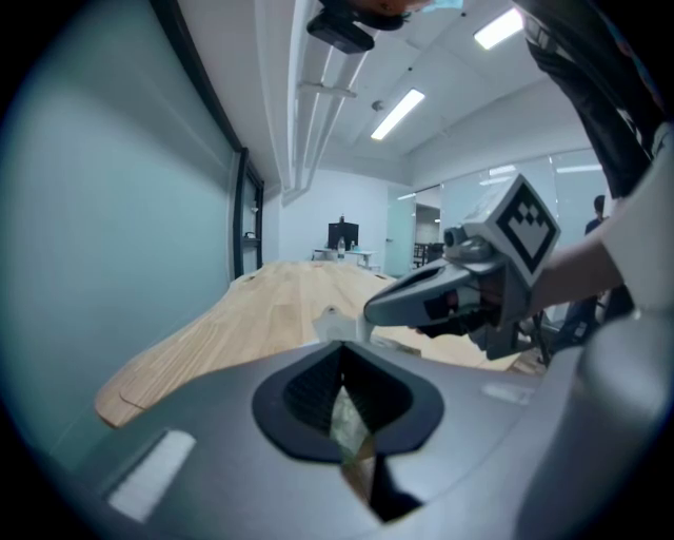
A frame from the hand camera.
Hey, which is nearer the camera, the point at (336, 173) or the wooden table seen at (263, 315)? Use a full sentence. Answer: In this photo, of the point at (336, 173) and the wooden table seen at (263, 315), the one closer to the camera is the wooden table seen at (263, 315).
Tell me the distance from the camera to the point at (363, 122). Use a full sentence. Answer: In camera coordinates, the point at (363, 122) has a depth of 8.0 feet.
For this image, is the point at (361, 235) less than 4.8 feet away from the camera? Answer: no
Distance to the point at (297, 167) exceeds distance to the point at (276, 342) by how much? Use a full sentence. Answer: Compared with the point at (276, 342), the point at (297, 167) is farther from the lens by 6.5 feet.
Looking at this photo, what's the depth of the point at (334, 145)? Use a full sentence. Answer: From the viewpoint of this photo, the point at (334, 145) is 10.0 feet away.
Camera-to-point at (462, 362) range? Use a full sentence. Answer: The distance from the camera to the point at (462, 362) is 0.7 feet.
